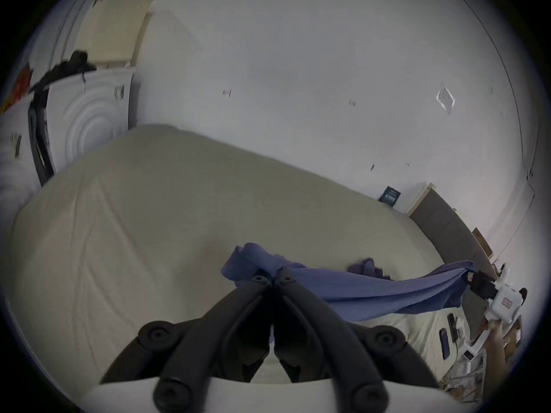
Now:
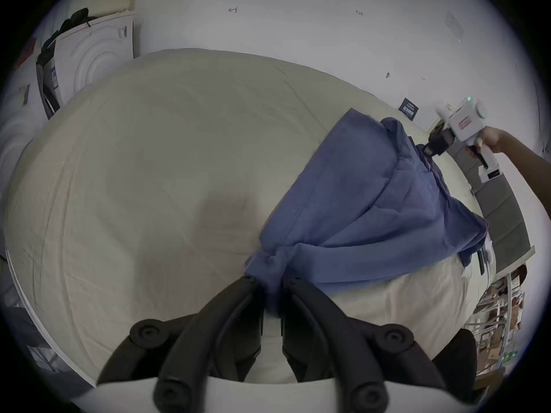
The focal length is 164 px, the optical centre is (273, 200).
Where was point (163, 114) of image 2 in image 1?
[142, 296]
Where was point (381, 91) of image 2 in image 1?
[364, 183]
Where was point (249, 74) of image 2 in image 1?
[222, 215]
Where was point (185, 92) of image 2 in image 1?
[158, 260]
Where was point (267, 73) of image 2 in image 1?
[242, 206]
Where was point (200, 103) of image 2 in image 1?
[171, 286]
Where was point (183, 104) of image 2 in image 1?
[157, 285]
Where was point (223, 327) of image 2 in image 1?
on the gripper
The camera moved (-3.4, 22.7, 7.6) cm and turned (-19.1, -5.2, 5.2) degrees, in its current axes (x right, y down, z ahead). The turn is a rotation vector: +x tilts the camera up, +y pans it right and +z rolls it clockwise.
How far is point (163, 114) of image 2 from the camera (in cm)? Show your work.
In image 1: (142, 296)
Lens distortion: too large to triangulate
Depth by eye ≈ 17.5 cm
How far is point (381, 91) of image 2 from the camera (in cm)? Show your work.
In image 1: (364, 183)
Lens distortion: too large to triangulate
Depth by eye ≈ 77.2 cm
